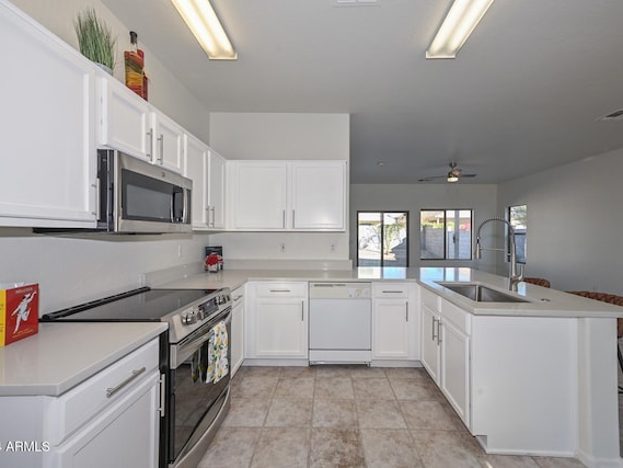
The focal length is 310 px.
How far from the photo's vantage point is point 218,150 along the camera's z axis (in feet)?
12.1

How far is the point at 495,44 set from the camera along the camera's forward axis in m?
2.20

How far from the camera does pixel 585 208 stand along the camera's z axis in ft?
18.3

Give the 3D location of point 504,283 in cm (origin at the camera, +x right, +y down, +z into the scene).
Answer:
(170, 43, 269)

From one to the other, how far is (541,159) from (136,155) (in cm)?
662

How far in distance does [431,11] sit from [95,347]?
248 centimetres

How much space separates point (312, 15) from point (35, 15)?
1436mm

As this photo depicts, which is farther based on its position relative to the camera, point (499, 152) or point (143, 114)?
point (499, 152)

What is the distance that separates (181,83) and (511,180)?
805 centimetres

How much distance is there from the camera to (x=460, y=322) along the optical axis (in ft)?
6.66

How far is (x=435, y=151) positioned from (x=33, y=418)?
218 inches

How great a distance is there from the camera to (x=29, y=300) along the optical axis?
126 cm

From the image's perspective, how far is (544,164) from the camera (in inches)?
240

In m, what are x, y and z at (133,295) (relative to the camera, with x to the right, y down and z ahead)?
(-1.20, 0.41, 2.13)

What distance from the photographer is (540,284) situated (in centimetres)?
323

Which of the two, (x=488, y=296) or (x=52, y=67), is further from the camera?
(x=488, y=296)

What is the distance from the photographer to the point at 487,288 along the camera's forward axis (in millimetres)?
2643

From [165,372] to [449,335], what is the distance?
1.84 m

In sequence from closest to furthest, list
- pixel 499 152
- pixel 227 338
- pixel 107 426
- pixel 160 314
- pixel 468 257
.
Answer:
pixel 107 426 < pixel 160 314 < pixel 227 338 < pixel 499 152 < pixel 468 257

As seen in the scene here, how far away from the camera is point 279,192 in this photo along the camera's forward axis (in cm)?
330

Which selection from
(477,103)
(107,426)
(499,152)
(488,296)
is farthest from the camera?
(499,152)

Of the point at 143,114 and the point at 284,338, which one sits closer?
the point at 143,114

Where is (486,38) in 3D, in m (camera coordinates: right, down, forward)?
(1.23, -1.37, 2.14)
